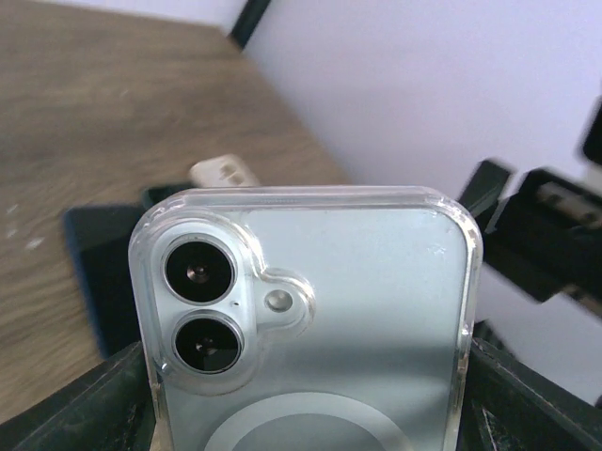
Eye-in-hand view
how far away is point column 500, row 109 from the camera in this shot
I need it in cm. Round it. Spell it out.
fifty-five centimetres
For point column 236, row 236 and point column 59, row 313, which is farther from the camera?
point column 59, row 313
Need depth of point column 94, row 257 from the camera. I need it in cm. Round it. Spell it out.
thirty-two centimetres
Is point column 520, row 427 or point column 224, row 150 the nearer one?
point column 520, row 427
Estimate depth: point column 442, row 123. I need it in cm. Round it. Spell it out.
sixty centimetres
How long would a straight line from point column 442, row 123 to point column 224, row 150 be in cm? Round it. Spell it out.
thirty-six centimetres
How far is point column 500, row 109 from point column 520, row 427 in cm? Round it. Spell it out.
fifty-nine centimetres
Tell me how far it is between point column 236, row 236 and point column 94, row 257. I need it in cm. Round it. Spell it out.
thirty centimetres
